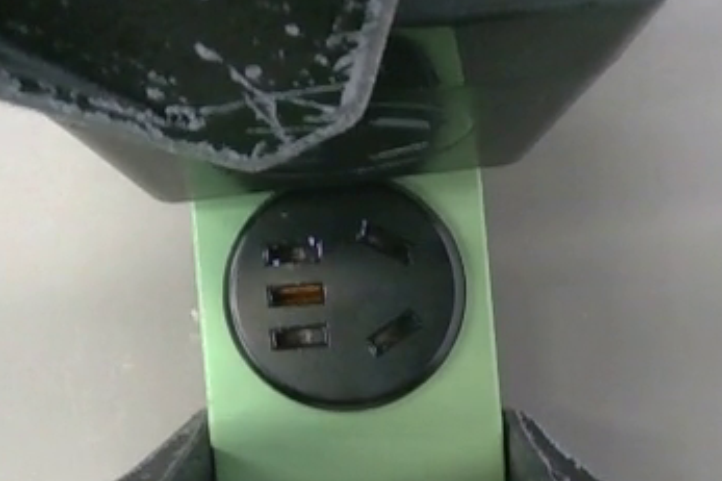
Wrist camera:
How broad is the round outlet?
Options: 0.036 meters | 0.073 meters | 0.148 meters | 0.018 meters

0.036 meters

